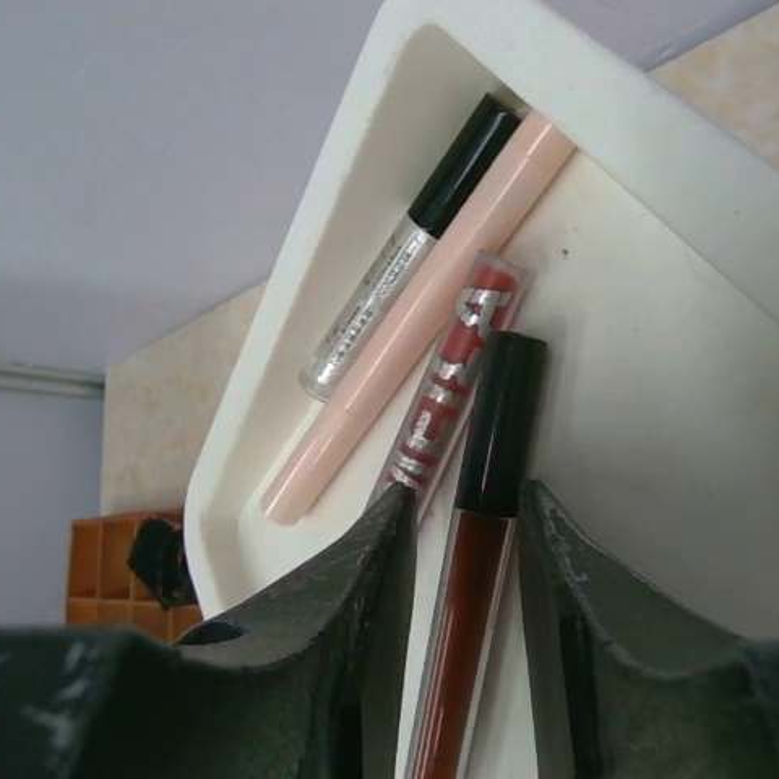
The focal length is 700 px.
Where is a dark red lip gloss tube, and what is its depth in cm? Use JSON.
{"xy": [513, 372], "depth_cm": 14.8}
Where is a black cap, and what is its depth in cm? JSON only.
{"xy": [489, 129], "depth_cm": 15.9}
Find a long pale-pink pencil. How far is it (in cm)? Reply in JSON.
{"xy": [536, 150], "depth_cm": 15.3}
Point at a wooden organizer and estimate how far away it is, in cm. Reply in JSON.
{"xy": [106, 593], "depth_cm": 74.4}
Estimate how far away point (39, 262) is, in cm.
62.6
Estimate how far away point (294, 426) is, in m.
0.208
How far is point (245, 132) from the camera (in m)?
0.475
